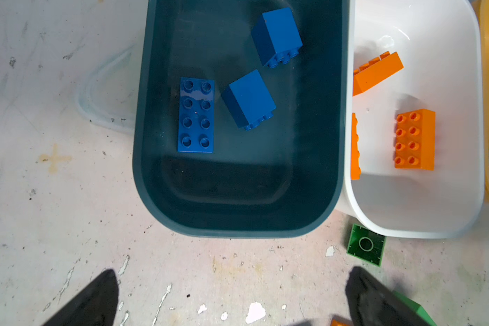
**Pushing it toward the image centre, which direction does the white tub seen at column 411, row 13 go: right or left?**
left

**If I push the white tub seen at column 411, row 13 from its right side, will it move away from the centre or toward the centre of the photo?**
toward the centre

